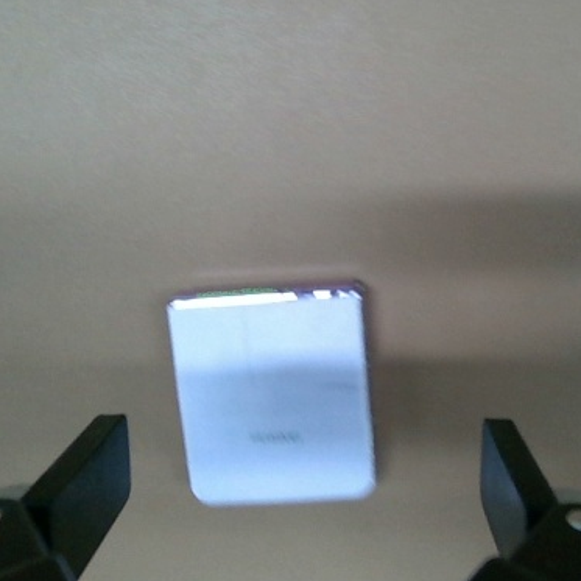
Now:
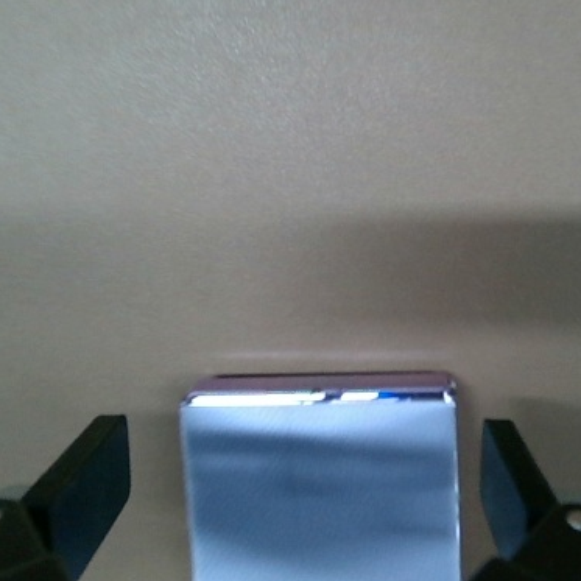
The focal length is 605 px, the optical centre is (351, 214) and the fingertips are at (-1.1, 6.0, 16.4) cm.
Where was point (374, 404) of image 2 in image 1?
[305, 302]
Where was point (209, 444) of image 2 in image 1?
[191, 340]
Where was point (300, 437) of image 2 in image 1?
[257, 333]
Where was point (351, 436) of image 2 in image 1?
[291, 326]
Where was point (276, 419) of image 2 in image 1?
[239, 318]
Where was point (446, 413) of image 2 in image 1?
[354, 305]
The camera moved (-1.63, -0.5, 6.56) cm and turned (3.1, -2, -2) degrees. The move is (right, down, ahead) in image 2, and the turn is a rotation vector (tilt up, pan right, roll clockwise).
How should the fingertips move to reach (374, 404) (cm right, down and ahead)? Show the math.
Match in image 1: (305, 302)
Lens distortion: small
Corrected for the turn = (305, 302) rotated by (-3.1, 2, 2) degrees = (322, 334)
Disparity in y = 334 - 404 = -70 px
Pixels from centre = 334 - 214 = 120 px
Depth = (focal length × move down - pixels from centre × move ahead) / disparity = (605 × (-0.5) - 120 × 6.56) / (-70) = (-302.5 - 787.2) / (-70) = -1089.7 / (-70) = 15.6 cm
Right of the camera = (x - centre x) × depth / focal length = (374 - 351) × 15.6 / 605 = 0.6 cm
Down from the camera = (y - centre y) × depth / focal length = (404 - 214) × 15.6 / 605 = 4.9 cm
From the fingertips = (right, down, depth) - fingertips = (0.6, 4.9, 15.6) - (-1.1, 6.0, 16.4) = (1.7, -1.1, -0.8) cm
Between the fingers? maybe
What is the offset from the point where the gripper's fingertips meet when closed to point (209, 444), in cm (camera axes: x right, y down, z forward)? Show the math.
Match in image 1: (191, 340)
Lens distortion: small
Corrected for the turn = (191, 340) rotated by (-3.1, 2, 2) degrees = (207, 368)
Disparity in y = 368 - 444 = -76 px
Pixels from centre = 368 - 214 = 154 px
Depth = (focal length × move down - pixels from centre × move ahead) / disparity = (605 × (-0.5) - 154 × 6.56) / (-76) = (-302.5 - 1010.24) / (-76) = -1312.74 / (-76) = 17.3 cm
Right of the camera = (x - centre x) × depth / focal length = (209 - 351) × 17.3 / 605 = -4.1 cm
Down from the camera = (y - centre y) × depth / focal length = (444 - 214) × 17.3 / 605 = 6.6 cm
From the fingertips = (right, down, depth) - fingertips = (-4.1, 6.6, 17.3) - (-1.1, 6.0, 16.4) = (-3.0, 0.6, 0.9) cm
Between the fingers? maybe
